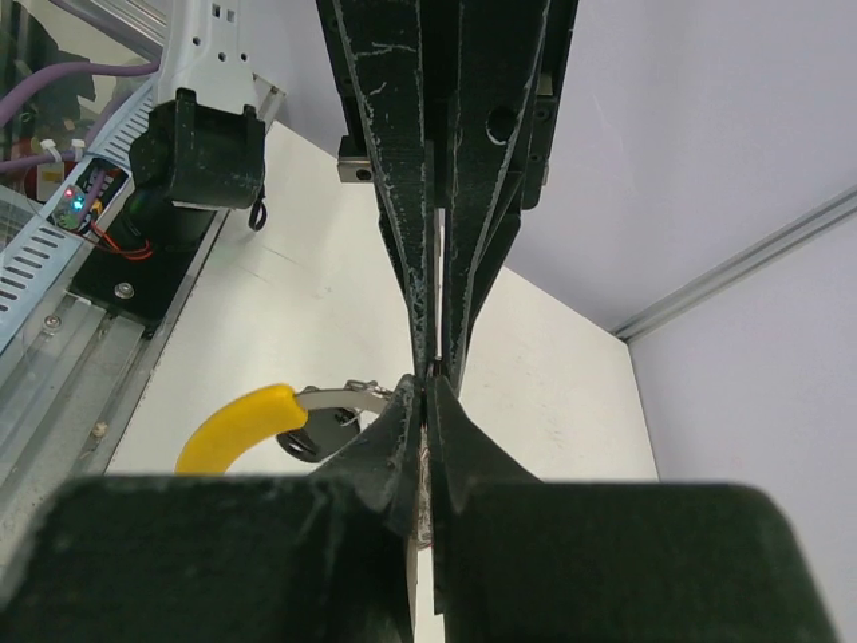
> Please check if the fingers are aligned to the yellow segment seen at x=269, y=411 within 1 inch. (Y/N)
N
